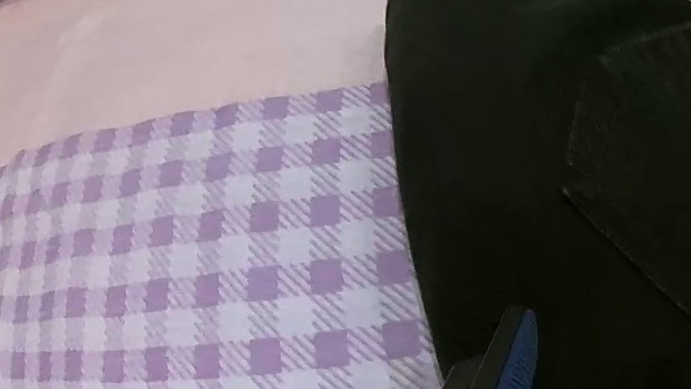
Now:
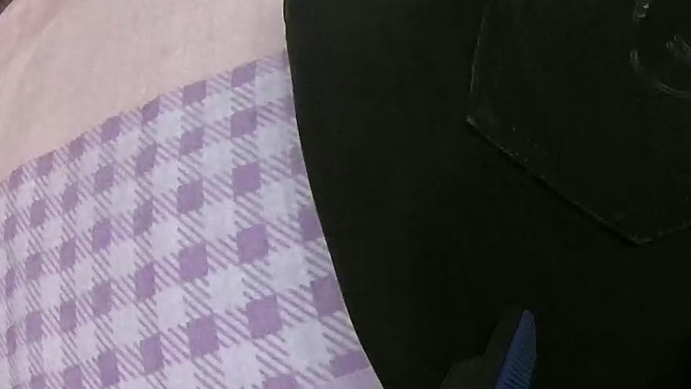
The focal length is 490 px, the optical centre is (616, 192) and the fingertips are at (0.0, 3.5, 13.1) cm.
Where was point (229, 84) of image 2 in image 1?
[313, 108]
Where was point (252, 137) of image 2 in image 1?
[334, 169]
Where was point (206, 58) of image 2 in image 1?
[292, 74]
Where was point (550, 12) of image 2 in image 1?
[645, 88]
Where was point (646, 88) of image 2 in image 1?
out of view
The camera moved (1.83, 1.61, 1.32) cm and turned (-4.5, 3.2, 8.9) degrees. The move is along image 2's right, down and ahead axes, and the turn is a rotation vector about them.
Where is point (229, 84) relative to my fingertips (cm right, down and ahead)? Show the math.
In image 1: (313, 108)
Lens distortion: too large to triangulate
Estimated depth: about 15.0 cm
Right of the camera: about -15.8 cm
Down from the camera: about -4.4 cm
Offset = (right, down, depth) - fingertips = (-15.8, -4.4, 15.0) - (0.0, 3.5, 13.1) = (-15.8, -7.9, 1.9) cm
Between the fingers? no
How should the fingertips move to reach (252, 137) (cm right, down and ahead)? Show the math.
In image 1: (334, 169)
Lens distortion: too large to triangulate
Estimated depth: about 14.5 cm
Right of the camera: about -13.6 cm
Down from the camera: about -2.0 cm
Offset = (right, down, depth) - fingertips = (-13.6, -2.0, 14.5) - (0.0, 3.5, 13.1) = (-13.6, -5.5, 1.4) cm
Between the fingers? no
